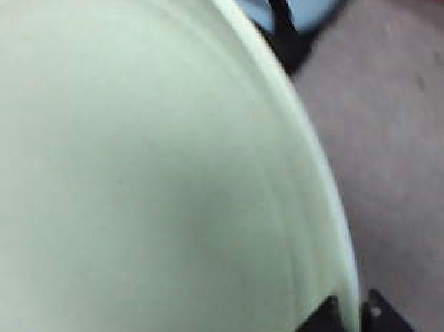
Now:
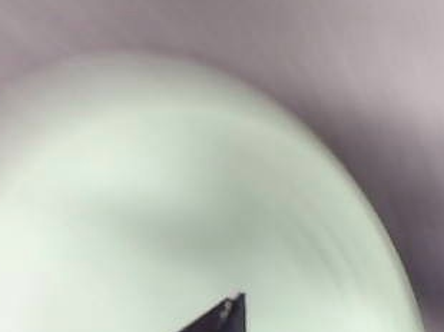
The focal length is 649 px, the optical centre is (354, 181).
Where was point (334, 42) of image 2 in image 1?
out of view
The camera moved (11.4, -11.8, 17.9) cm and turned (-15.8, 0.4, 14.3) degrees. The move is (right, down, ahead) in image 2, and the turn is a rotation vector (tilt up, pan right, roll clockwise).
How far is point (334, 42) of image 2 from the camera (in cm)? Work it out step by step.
Same point in image 1: out of view, so can't triangulate
Estimated depth ≈ 23.1 cm
